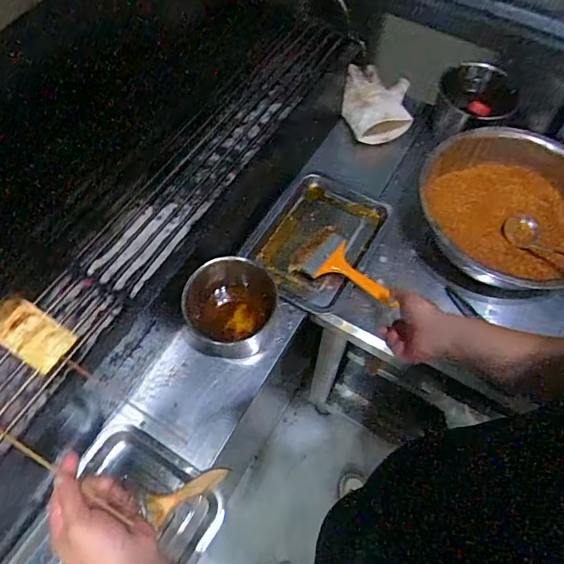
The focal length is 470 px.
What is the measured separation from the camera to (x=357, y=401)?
4.222 ft

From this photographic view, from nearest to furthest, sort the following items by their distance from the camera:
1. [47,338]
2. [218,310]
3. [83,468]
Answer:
[47,338]
[83,468]
[218,310]

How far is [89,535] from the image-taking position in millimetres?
422

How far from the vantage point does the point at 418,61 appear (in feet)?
3.21

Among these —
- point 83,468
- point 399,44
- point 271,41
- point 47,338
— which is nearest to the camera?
point 47,338

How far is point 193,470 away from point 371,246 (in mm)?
470

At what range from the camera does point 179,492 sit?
0.62m

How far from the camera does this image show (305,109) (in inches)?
35.58

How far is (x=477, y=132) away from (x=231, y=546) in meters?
1.20

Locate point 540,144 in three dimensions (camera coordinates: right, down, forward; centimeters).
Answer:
(46.6, -24.8, 84.1)

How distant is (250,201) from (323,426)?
2.693 feet

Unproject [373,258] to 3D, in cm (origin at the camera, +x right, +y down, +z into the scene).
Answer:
(16.3, -4.2, 83.5)

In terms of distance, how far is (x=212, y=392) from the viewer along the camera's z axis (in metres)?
0.71

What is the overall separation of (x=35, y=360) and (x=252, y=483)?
0.99 m

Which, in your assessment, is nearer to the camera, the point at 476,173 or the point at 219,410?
the point at 219,410

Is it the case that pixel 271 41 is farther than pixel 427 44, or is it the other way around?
pixel 427 44

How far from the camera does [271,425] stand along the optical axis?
141.1 cm

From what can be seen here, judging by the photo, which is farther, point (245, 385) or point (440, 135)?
point (440, 135)

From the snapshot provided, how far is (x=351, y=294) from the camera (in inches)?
31.15

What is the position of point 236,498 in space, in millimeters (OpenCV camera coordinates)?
(-131, 623, 1341)

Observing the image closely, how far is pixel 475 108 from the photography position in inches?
32.93

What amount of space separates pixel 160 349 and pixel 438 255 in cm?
50.7

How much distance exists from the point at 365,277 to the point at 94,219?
1.418ft
